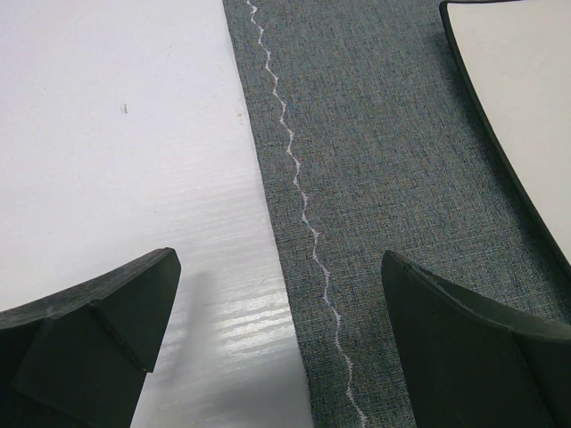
Would you say the spot at (194, 358) or the spot at (151, 307) is farther from the camera?
=> spot at (194, 358)
Where along the depth axis is the spot at (507, 21), counting from the camera? (Unit: mm)
=> 229
What depth does the camera see the spot at (114, 400) at? (Unit: mm)
=> 99
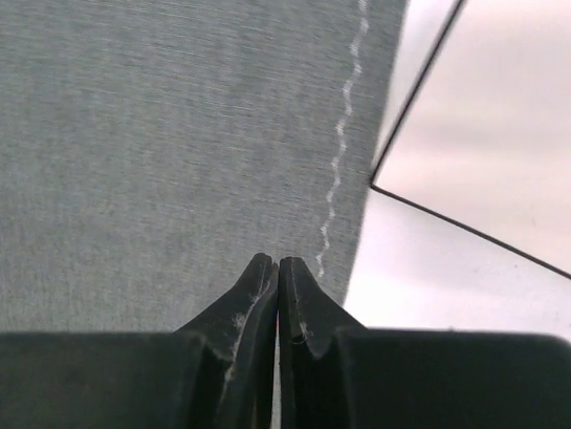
Would you say the spot at (467, 154) or the spot at (183, 252) is farther from the camera?
=> spot at (183, 252)
Where along the depth axis is the spot at (438, 266), counting from the camera? (Unit: mm)
=> 269
What depth does the camera see the spot at (167, 329) at? (Unit: mm)
=> 328
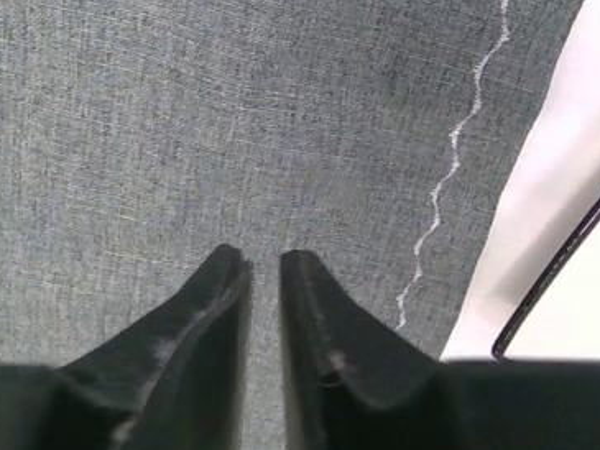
Where along the depth axis is the spot at (170, 41), counting from the camera? (Unit: mm)
=> 197
What depth does the camera see the spot at (234, 130) at? (Unit: mm)
=> 213
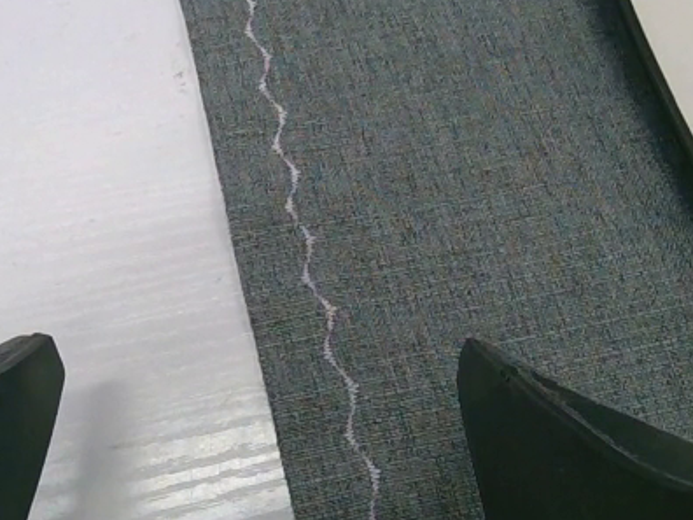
Where along the depth axis is the spot at (182, 342), counting from the camera? (Unit: mm)
=> 179
What depth does the camera see the spot at (282, 274) at? (Unit: mm)
=> 188
